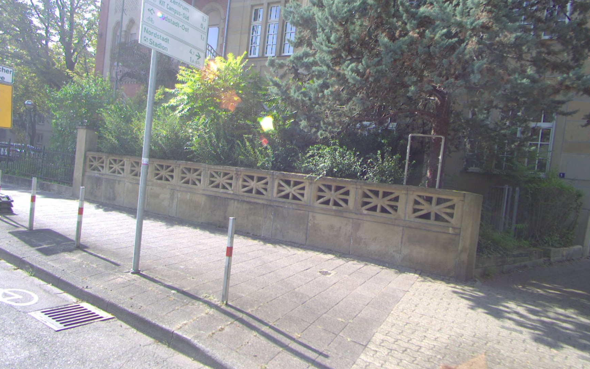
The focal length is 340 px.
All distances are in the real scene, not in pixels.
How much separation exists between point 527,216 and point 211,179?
26.3ft

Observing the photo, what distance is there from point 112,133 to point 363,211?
286 inches

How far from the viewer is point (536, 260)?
288 inches

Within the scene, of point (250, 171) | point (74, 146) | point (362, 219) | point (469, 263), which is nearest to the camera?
point (469, 263)

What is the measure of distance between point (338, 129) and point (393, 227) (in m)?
3.00

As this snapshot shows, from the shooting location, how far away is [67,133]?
424 inches

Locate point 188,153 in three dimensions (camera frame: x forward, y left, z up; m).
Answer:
(8.93, 2.79, 0.77)

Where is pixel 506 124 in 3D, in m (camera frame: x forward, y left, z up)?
(6.73, -4.26, 1.15)

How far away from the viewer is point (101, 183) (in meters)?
9.65

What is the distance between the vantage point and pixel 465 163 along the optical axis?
36.3 ft

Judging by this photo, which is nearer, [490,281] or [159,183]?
[490,281]

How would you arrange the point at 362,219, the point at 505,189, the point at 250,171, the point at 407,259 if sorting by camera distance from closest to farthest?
the point at 407,259 → the point at 362,219 → the point at 250,171 → the point at 505,189

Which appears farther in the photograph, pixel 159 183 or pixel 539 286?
pixel 159 183

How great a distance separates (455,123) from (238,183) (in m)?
4.73

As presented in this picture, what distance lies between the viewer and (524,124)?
262 inches

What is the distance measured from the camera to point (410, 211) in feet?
19.4

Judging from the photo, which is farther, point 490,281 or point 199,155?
point 199,155

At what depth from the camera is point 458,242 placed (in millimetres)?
5526

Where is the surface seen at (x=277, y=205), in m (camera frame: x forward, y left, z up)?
(7.10, 0.37, -0.42)

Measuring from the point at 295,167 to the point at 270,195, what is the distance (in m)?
0.92

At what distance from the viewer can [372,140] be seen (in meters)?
9.47

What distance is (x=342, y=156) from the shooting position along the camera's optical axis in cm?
755

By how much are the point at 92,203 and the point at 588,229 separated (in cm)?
1410
